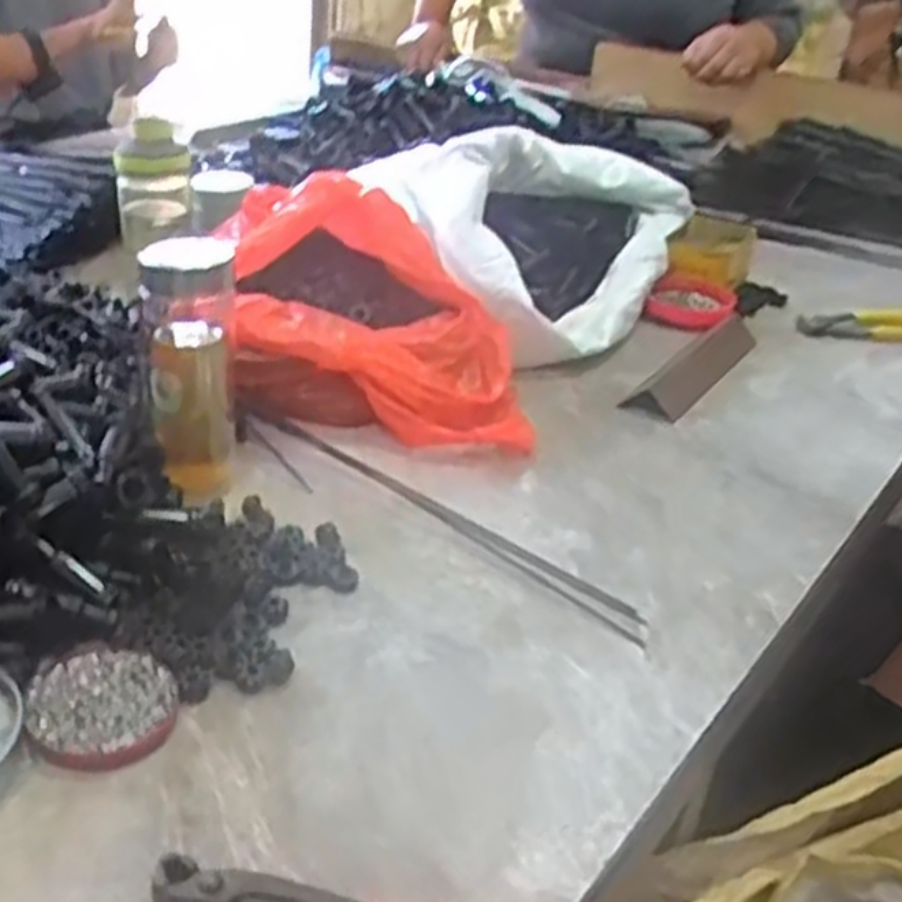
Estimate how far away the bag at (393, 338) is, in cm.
95.2
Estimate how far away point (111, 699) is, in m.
0.58
